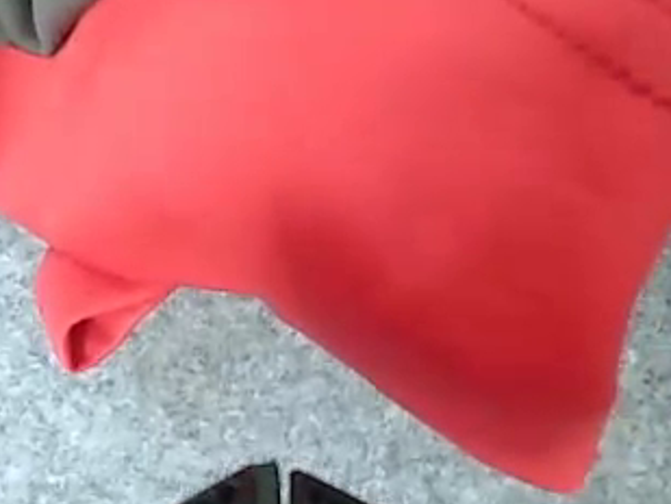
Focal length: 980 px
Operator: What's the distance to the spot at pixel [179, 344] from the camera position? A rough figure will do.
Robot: 0.20 m
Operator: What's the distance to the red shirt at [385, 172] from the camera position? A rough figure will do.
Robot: 0.11 m
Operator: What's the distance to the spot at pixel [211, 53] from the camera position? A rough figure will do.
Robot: 0.12 m
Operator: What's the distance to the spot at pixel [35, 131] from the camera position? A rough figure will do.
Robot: 0.15 m
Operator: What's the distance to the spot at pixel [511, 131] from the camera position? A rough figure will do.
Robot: 0.10 m
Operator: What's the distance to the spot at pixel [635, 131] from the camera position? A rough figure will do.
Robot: 0.10 m
